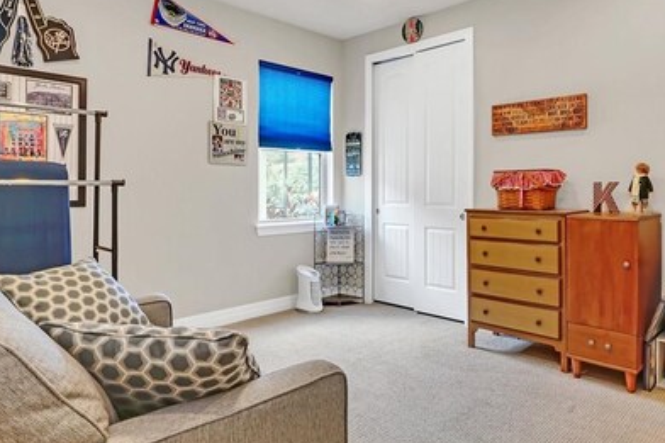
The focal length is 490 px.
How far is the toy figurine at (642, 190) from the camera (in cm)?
300.6
